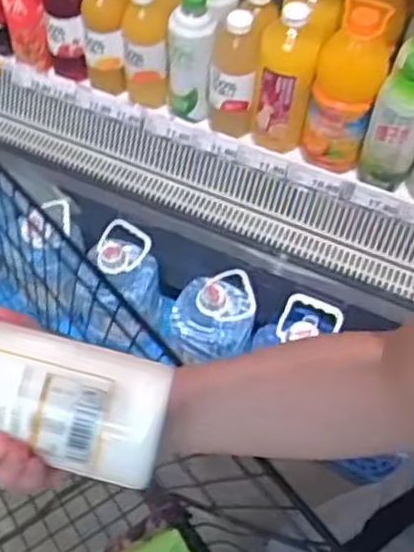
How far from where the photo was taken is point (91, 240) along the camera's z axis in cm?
136.2

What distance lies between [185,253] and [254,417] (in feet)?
2.629

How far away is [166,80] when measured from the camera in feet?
4.035

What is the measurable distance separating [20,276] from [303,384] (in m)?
0.693

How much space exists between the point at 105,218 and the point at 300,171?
0.363 meters

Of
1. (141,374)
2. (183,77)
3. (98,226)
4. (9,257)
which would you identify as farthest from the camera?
(98,226)

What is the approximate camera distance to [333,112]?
1.124 meters

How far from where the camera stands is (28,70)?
135.7 centimetres

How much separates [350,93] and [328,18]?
0.427 feet

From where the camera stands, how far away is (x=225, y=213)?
1.274m

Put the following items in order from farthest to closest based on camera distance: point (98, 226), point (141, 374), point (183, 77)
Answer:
point (98, 226)
point (183, 77)
point (141, 374)

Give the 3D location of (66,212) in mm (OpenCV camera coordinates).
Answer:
(-258, -117, 1329)

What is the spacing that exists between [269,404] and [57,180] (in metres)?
0.905

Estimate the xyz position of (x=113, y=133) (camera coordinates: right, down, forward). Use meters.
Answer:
(-0.172, -0.264, 1.332)

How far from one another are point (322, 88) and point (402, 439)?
773 millimetres

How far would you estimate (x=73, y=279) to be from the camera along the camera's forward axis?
1.142 metres

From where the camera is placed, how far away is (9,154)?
4.406 feet

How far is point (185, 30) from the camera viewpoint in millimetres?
1130

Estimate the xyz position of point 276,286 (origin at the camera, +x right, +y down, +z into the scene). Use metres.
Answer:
(0.114, 0.015, 1.248)

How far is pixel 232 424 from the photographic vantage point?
498 millimetres

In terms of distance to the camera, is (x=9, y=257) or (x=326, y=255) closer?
(x=9, y=257)

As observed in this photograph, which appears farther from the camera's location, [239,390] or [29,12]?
[29,12]

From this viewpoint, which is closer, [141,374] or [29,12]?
[141,374]
